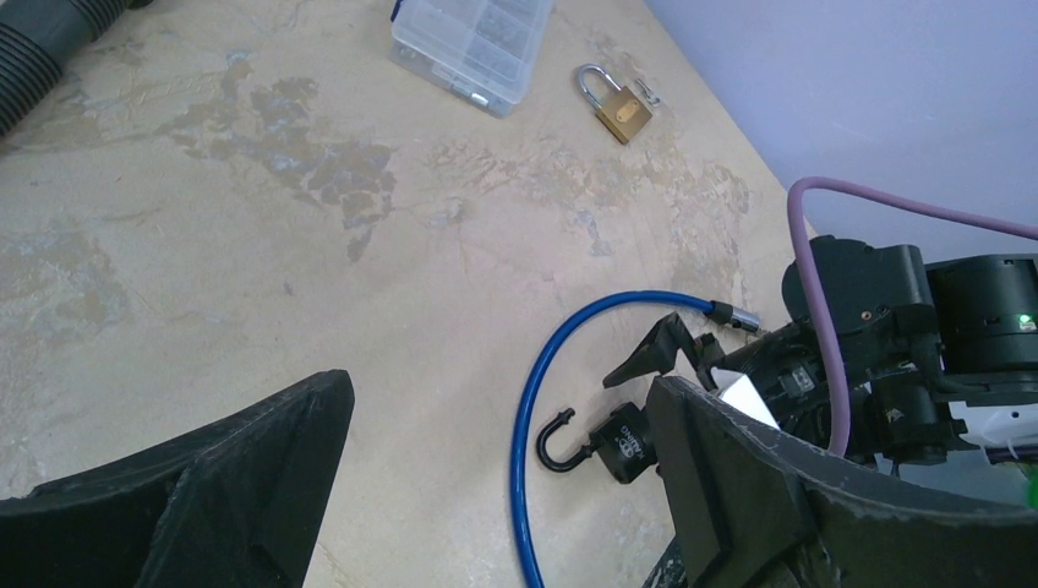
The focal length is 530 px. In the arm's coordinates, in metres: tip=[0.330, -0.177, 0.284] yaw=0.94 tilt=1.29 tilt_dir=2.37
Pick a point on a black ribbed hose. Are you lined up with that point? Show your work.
Black ribbed hose: pixel (48, 27)
Going straight down, the gripper lands at: (351, 471)
Gap right in the picture ≈ -0.233 m
Gap up in the picture ≈ 0.257 m
Picture right, in the arm's axes = (cos(yaw), sin(yaw)) = (cos(0.94), sin(0.94)) = (0.590, 0.808)
Picture up, in the arm's axes = (-sin(yaw), cos(yaw)) = (-0.808, 0.590)
Move = gap right * picture right + gap up * picture up = -0.233 * (0.590, 0.808) + 0.257 * (-0.808, 0.590) = (-0.345, -0.037) m
New position = tip + move = (0.330, -0.177) + (-0.345, -0.037) = (-0.015, -0.214) m
Length of the move = sqrt((-0.345)^2 + (-0.037)^2) = 0.347 m
Lined up (within 0.02 m)? 0.347 >= 0.02, so no
